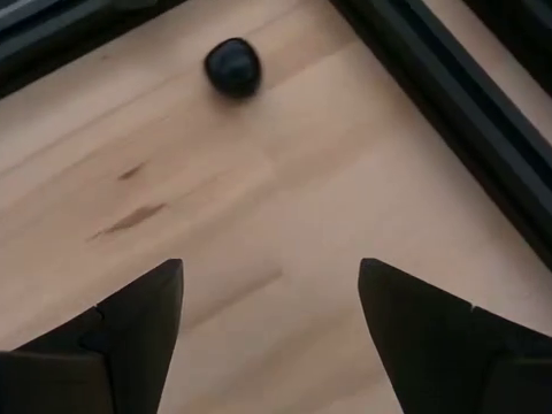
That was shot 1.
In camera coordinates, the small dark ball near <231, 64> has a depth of 16.1 centimetres.
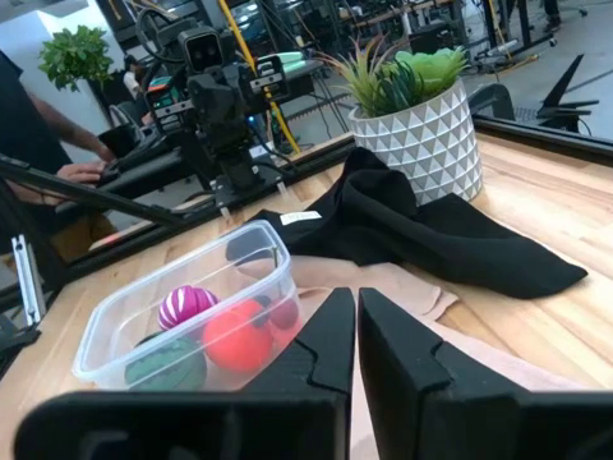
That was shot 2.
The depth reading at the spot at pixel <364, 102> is 45.0 centimetres.
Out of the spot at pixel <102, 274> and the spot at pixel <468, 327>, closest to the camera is the spot at pixel <468, 327>.
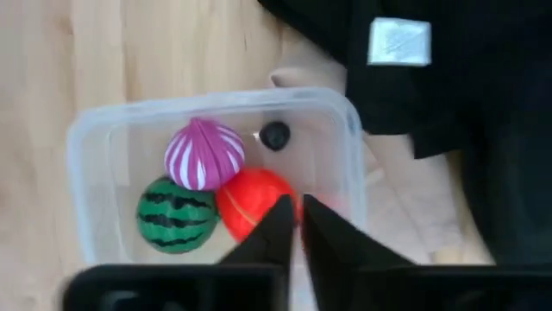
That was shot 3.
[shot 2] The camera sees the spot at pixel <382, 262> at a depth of 40.6 centimetres.
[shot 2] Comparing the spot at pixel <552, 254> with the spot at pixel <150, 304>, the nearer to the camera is the spot at pixel <552, 254>.
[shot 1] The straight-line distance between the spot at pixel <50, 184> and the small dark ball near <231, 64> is 9.7 centimetres.
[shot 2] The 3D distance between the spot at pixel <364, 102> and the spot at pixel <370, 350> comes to 40.1 centimetres.
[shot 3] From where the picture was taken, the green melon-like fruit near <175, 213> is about 18.4 centimetres away.
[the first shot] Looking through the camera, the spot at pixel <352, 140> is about 17.2 centimetres away.
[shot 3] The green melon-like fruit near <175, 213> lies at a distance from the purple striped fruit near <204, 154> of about 4.7 centimetres.
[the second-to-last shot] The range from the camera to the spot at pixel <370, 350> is 8.7 centimetres.
